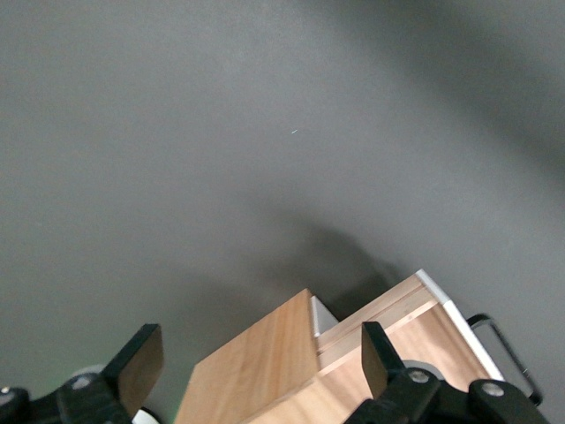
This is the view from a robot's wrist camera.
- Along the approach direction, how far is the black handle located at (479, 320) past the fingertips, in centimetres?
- roughly 23.9 centimetres
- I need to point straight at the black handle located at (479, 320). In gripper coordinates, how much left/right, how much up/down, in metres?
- right by 0.245 metres, down by 0.085 metres
